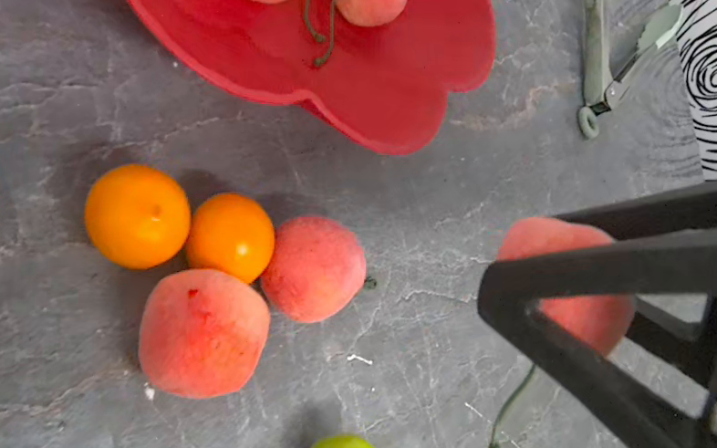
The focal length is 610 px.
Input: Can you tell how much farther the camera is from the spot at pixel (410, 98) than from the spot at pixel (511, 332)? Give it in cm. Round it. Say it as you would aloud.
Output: Twelve centimetres
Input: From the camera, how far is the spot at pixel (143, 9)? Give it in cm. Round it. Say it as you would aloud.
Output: Nineteen centimetres
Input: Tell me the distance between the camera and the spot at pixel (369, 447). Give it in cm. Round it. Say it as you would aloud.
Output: Twenty-four centimetres
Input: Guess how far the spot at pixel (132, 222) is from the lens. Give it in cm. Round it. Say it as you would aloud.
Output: Nineteen centimetres
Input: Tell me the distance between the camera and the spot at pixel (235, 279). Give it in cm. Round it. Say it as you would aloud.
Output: Twenty-one centimetres
